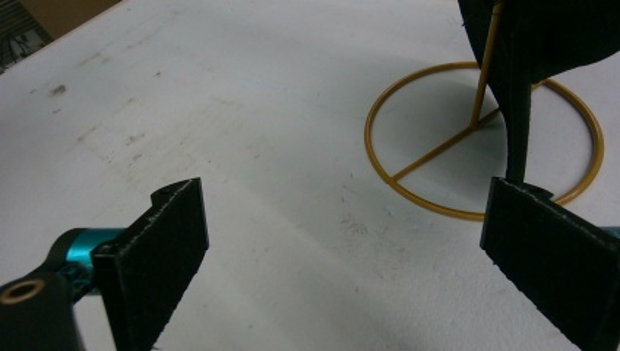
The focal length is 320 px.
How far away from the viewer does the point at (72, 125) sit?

37.0 centimetres.

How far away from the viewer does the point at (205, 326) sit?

19.3 centimetres.

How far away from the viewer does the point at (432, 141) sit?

23.9 centimetres.

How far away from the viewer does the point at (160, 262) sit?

7.3 centimetres.

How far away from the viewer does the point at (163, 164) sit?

29.1 centimetres.

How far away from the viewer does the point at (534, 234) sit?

7.8 centimetres.

